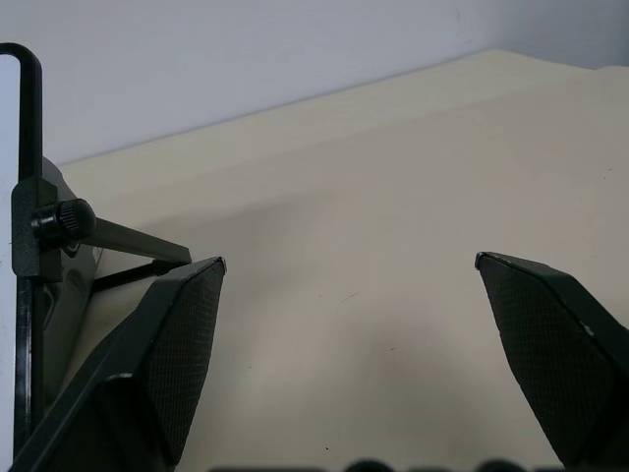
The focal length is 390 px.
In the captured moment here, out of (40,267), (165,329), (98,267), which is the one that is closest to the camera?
(165,329)

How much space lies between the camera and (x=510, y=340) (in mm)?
88

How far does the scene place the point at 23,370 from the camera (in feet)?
0.365

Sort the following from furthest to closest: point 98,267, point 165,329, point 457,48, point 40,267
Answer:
point 457,48
point 98,267
point 40,267
point 165,329

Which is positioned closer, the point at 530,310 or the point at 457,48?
the point at 530,310

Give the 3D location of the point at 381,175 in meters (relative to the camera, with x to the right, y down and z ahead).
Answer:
(0.055, -0.045, 0.293)

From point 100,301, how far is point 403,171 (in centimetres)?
22.5

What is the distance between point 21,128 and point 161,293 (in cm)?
11.2

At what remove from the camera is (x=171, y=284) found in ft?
0.251

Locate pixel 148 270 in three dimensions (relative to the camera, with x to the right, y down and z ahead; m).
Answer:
(-0.105, 0.023, 0.252)

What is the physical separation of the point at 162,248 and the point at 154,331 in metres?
0.137

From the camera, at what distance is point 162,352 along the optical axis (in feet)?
0.215

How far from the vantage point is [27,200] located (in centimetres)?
12.7

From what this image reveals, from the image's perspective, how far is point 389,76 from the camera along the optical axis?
0.501 metres

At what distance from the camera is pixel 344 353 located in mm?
164

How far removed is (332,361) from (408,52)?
448mm

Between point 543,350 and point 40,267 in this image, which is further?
point 40,267

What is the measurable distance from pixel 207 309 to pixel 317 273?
12.6 cm

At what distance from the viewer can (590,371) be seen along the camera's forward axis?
6.3 centimetres

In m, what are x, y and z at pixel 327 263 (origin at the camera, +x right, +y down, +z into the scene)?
(0.010, 0.015, 0.219)

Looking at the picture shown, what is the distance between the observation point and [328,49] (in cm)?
47.2

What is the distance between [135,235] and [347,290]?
0.104 m
